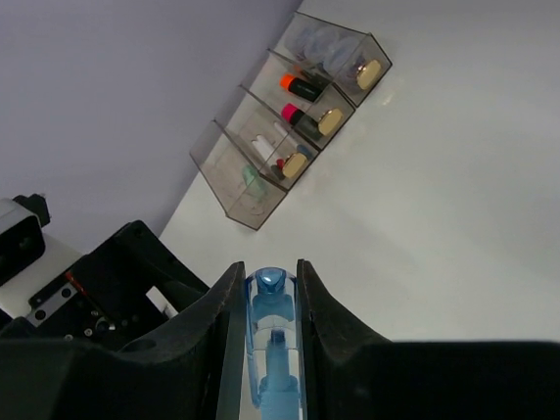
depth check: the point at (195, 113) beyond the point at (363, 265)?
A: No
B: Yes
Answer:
B: Yes
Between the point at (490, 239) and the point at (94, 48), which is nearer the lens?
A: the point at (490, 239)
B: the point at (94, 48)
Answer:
A: the point at (490, 239)
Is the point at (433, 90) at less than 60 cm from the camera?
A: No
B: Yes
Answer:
B: Yes
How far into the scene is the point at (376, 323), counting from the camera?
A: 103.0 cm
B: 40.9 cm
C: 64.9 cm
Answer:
B: 40.9 cm
